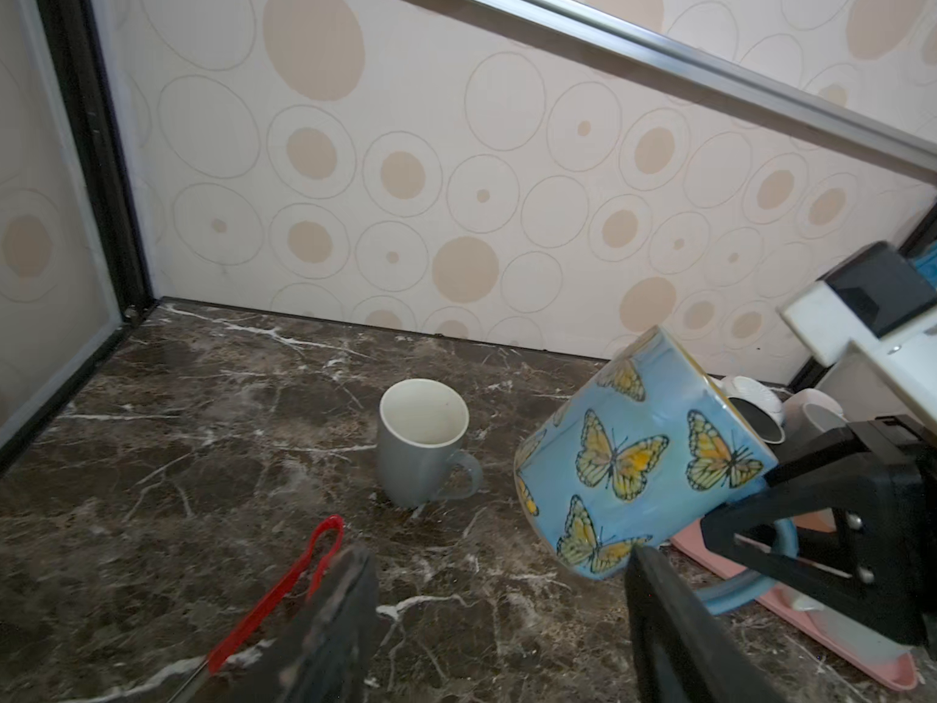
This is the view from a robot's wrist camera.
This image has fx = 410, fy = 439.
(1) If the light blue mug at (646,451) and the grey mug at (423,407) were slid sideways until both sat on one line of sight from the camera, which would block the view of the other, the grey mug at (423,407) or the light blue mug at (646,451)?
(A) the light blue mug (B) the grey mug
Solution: A
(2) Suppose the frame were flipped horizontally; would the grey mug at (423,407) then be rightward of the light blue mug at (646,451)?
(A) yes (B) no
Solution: A
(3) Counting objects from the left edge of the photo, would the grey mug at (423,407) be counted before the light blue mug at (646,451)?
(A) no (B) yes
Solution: B
